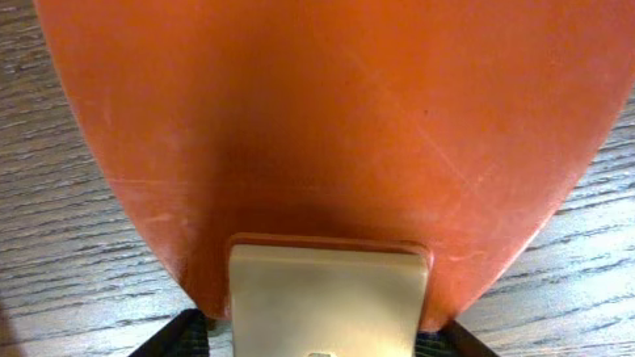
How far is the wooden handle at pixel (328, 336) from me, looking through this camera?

0.078 meters.

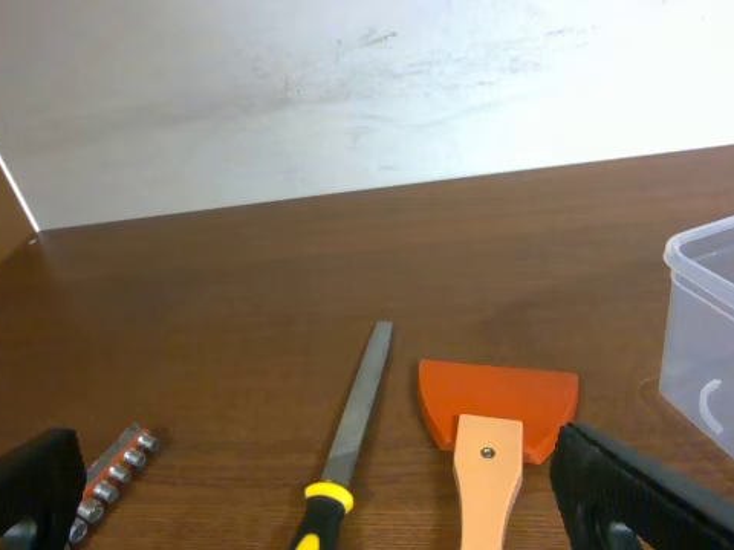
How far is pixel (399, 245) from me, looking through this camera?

0.498 meters.

